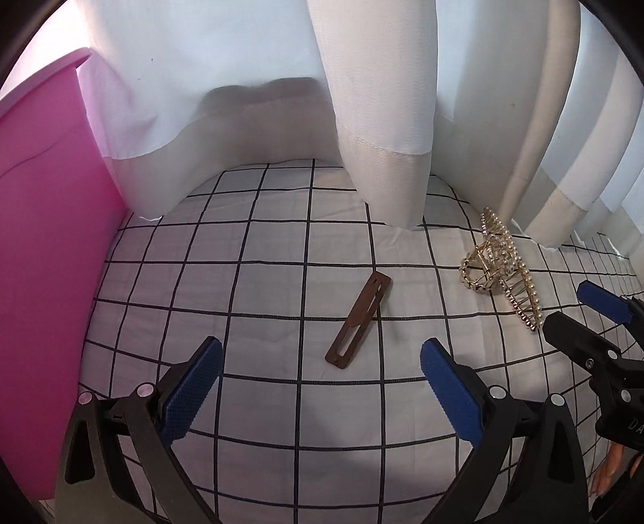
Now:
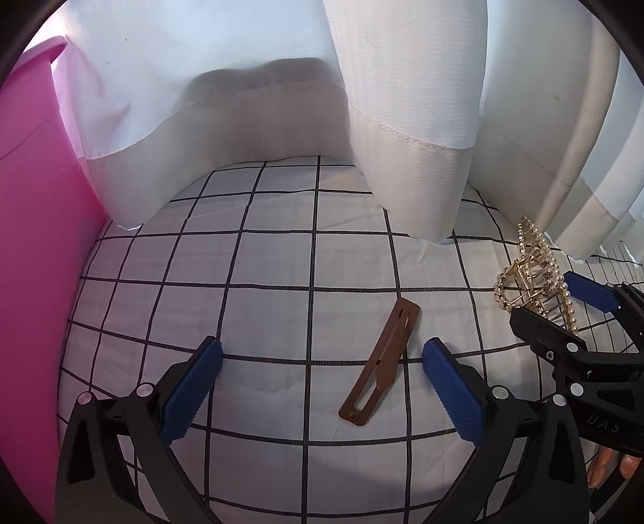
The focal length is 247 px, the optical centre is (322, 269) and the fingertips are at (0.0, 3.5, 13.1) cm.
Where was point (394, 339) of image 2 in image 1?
[368, 302]
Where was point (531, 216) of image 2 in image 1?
[495, 207]
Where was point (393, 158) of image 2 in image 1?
[367, 163]
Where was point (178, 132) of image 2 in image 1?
[196, 138]
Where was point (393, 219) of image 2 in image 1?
[372, 211]
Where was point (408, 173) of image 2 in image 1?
[380, 175]
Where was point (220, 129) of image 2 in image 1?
[231, 136]
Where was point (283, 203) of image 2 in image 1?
[284, 198]
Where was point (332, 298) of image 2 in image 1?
[321, 271]
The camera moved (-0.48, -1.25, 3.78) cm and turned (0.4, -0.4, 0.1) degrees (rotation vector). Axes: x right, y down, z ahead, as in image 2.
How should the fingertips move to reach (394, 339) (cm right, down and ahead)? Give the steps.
Match in image 1: (368, 302)
Lens distortion: too large to triangulate
Depth ≈ 11.3 cm
Right of the camera ≈ 3.5 cm
Down from the camera ≈ 3.4 cm
Offset = (right, down, depth) - fingertips = (3.5, 3.4, 11.3) - (0.0, 3.5, 13.1) = (3.5, -0.1, -1.8) cm
Is that point where the fingertips would close? maybe
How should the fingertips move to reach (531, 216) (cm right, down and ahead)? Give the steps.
Match in image 1: (495, 207)
Lens distortion: too large to triangulate
Depth ≈ 13.1 cm
Right of the camera ≈ 15.6 cm
Down from the camera ≈ -3.9 cm
Offset = (right, down, depth) - fingertips = (15.6, -3.9, 13.1) - (0.0, 3.5, 13.1) = (15.6, -7.4, 0.0) cm
Is that point where the fingertips would close? no
